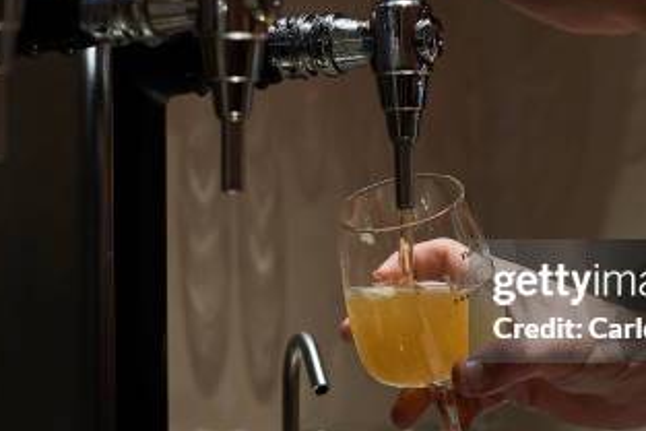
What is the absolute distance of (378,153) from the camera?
2954 mm

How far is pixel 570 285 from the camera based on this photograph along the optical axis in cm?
151

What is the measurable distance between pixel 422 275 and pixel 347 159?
1611mm

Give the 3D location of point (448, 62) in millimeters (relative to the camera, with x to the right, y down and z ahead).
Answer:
(240, -292, 3483)

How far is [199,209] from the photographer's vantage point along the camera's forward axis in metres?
2.44

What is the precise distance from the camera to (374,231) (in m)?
1.27

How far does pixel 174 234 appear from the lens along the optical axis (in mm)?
2381

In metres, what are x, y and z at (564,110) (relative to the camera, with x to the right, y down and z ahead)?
(0.50, -0.22, 3.81)

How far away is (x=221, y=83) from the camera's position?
93 cm

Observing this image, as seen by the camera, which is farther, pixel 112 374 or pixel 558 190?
pixel 558 190

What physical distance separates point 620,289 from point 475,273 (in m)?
0.36

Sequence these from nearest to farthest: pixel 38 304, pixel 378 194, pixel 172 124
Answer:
pixel 38 304, pixel 378 194, pixel 172 124

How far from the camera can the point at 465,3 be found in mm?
3575

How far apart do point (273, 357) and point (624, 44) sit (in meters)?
1.45

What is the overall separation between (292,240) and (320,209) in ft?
0.35

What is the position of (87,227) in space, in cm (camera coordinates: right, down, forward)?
(-14, 1, 111)

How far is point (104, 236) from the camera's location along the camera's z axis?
43.9 inches

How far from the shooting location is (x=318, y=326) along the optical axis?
2.77 m

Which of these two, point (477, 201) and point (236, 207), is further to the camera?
point (477, 201)

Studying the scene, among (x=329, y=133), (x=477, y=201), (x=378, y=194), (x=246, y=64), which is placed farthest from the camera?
(x=477, y=201)

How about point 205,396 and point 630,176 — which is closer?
point 205,396

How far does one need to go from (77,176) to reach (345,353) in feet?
5.88

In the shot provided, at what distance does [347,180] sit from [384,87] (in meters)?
1.79
